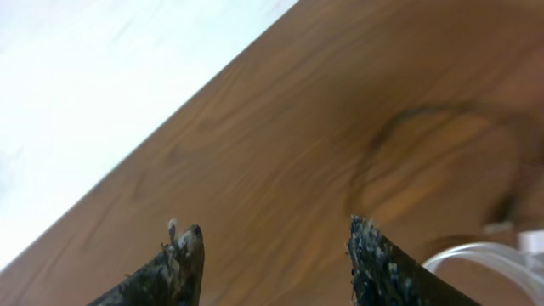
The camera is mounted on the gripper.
Q1. Is point (150, 93) at a shallower depth than point (87, 54)? True or false?
A1. false

Q2. depth from camera for point (174, 195)
Measure in mm.
A2. Estimated at 432 millimeters.

Q3. Find the distance between point (174, 195) and point (252, 76). Measure in mm.
A3. approx 226 millimeters

Q4. Find out if point (252, 76) is farther than 200 millimeters from the camera
True or false?
A4. true

Q5. Estimate the distance from the camera to point (97, 76). Measure in mm.
A5. Depth: 392 millimeters.

